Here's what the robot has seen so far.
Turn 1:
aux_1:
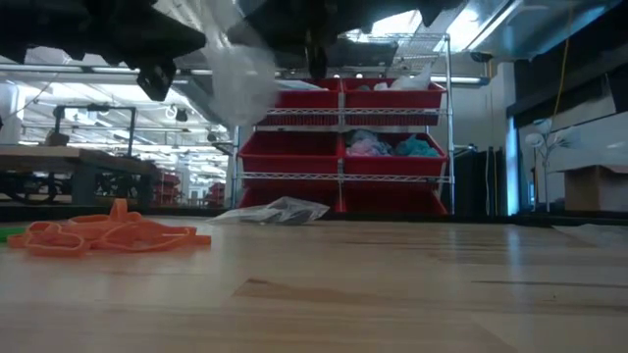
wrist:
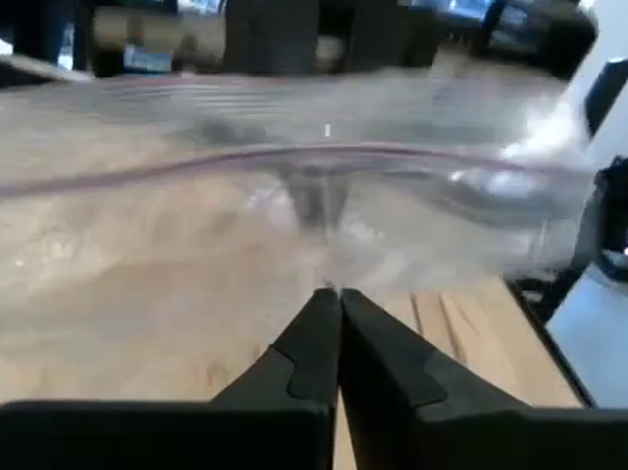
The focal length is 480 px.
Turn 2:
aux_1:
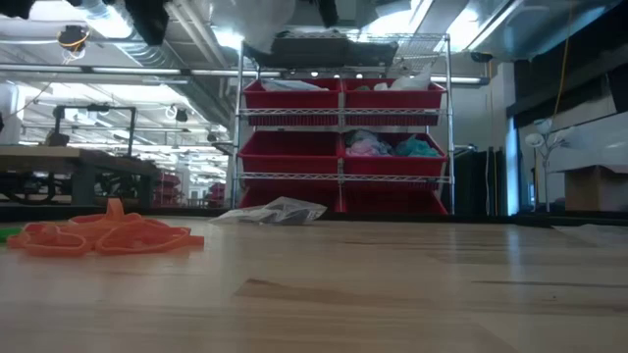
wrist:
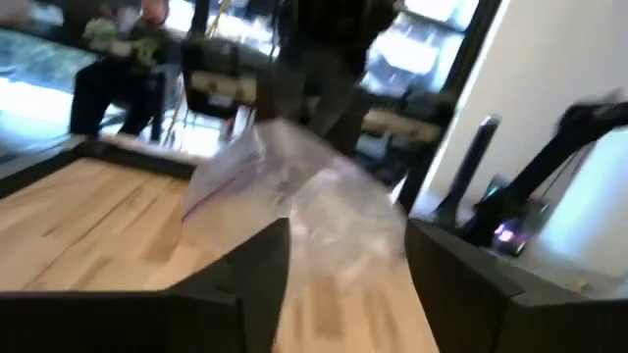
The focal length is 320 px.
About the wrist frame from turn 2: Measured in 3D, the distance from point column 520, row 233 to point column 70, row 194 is 319.2 cm.
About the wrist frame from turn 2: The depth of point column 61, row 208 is 51.3 cm.
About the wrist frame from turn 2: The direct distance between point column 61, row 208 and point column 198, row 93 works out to 45.9 cm.
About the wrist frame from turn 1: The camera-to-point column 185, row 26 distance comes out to 17.0 cm.
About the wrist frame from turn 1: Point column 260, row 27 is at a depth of 16.2 cm.
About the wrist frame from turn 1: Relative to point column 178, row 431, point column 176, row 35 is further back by 14.0 cm.
